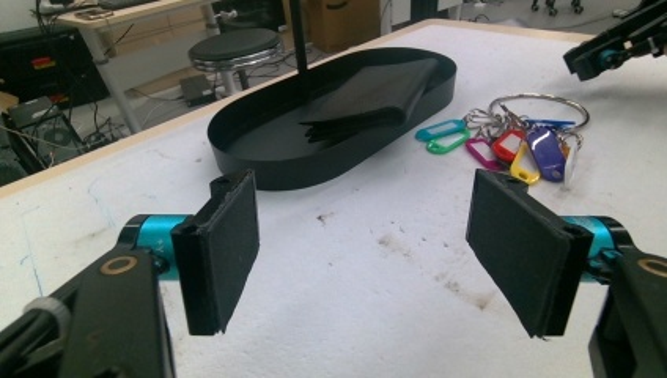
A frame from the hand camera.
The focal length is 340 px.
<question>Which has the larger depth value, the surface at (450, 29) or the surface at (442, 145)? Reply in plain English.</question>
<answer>Farther: the surface at (450, 29)</answer>
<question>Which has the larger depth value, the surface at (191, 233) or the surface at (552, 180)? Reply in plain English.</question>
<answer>Farther: the surface at (552, 180)</answer>
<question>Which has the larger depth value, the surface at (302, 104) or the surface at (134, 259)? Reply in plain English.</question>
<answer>Farther: the surface at (302, 104)</answer>
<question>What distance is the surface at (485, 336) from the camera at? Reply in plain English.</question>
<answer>Roughly 0.172 meters.</answer>
